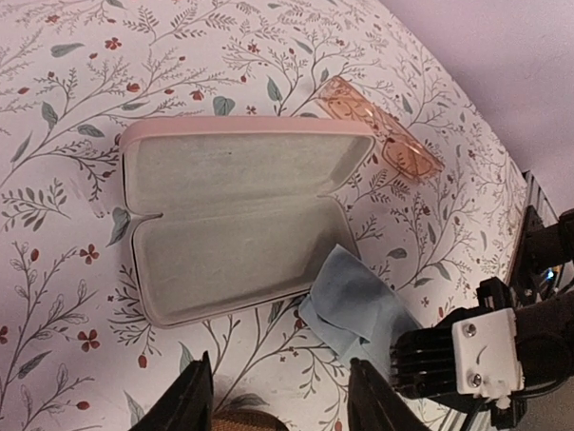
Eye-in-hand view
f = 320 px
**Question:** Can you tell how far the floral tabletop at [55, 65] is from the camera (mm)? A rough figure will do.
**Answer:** 208

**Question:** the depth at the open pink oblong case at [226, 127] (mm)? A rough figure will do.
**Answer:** 158

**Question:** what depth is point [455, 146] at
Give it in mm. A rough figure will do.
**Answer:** 408

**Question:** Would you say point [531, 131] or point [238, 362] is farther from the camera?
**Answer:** point [531, 131]

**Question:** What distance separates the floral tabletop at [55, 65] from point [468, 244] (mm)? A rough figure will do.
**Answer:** 466

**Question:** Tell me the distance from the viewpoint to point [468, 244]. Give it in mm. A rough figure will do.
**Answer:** 344

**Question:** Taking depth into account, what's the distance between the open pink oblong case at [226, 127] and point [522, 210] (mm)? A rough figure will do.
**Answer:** 521

